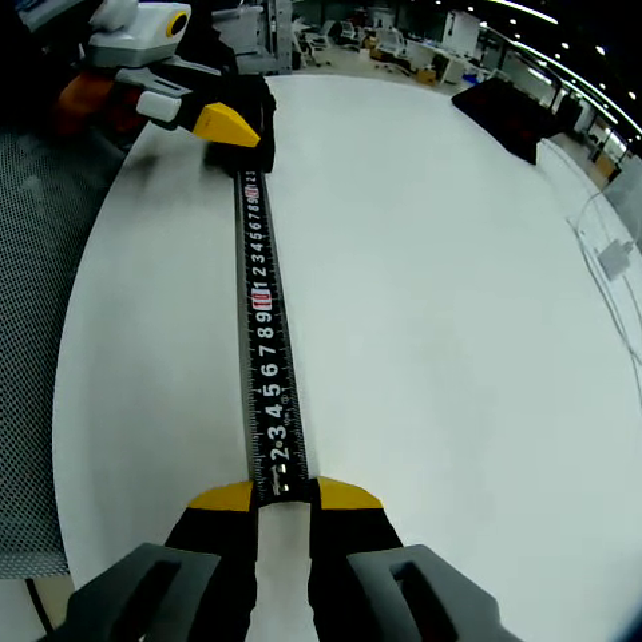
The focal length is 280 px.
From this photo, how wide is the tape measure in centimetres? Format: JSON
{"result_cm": 2.4}

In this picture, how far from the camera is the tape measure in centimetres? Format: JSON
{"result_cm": 11.3}

